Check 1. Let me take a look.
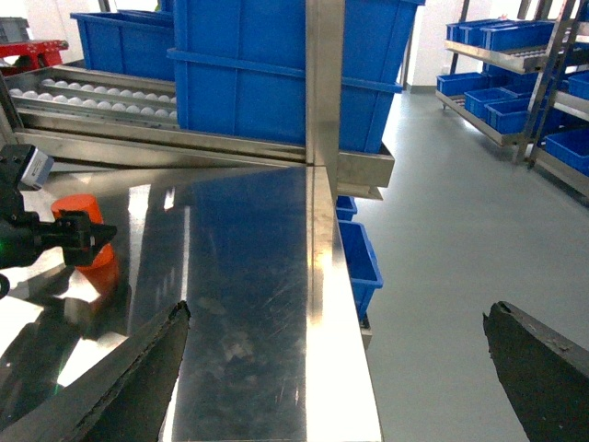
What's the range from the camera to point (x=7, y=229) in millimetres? The z-distance from the camera to point (x=7, y=229) is 357 millimetres.
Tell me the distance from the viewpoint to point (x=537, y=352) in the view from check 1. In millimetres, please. From the lens, point (x=537, y=352) in the view from check 1 is about 78 millimetres away.
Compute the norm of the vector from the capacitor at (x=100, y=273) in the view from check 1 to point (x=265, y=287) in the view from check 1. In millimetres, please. distance from the capacitor at (x=100, y=273) in the view from check 1 to point (x=265, y=287) in the view from check 1 is roughly 204 millimetres
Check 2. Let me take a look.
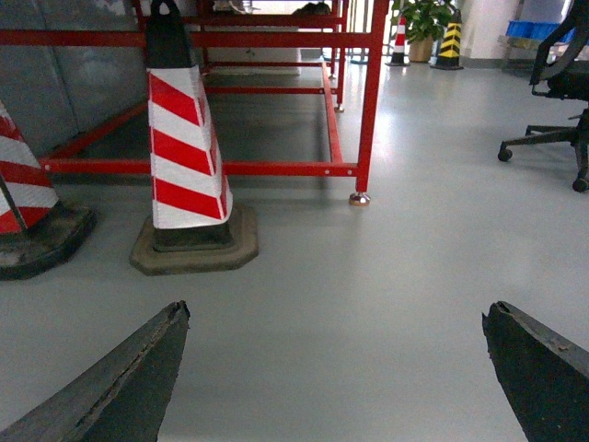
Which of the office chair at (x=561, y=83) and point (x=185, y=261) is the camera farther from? Comparing how far the office chair at (x=561, y=83) and point (x=185, y=261) are from the camera, the farther is the office chair at (x=561, y=83).
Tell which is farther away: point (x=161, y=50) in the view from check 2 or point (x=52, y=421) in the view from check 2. Of point (x=161, y=50) in the view from check 2 and point (x=52, y=421) in the view from check 2, the one with the larger depth is point (x=161, y=50) in the view from check 2.
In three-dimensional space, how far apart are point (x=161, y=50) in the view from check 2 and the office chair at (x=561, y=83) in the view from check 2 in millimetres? The distance from point (x=161, y=50) in the view from check 2 to the office chair at (x=561, y=83) in the view from check 2 is 1532 millimetres.
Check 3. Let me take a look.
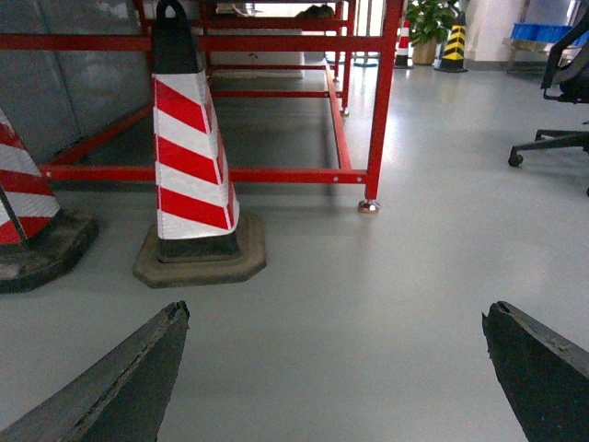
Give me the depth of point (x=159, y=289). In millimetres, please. From where the picture was taken, point (x=159, y=289) is about 960 millimetres away.
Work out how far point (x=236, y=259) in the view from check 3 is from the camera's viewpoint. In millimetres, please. Along the camera's viewing axis, point (x=236, y=259) in the view from check 3 is 1025 millimetres out.
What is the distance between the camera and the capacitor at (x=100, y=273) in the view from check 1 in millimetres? The capacitor at (x=100, y=273) in the view from check 1 lies at roughly 445 millimetres from the camera.
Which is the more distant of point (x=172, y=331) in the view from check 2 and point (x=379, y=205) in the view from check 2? Comparing how far point (x=172, y=331) in the view from check 2 and point (x=379, y=205) in the view from check 2 are from the camera, the farther is point (x=379, y=205) in the view from check 2.
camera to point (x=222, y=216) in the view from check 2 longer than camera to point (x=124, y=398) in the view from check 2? yes
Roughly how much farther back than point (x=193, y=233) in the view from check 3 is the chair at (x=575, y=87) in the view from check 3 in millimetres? Compared with point (x=193, y=233) in the view from check 3, the chair at (x=575, y=87) in the view from check 3 is farther from the lens by 456 millimetres.
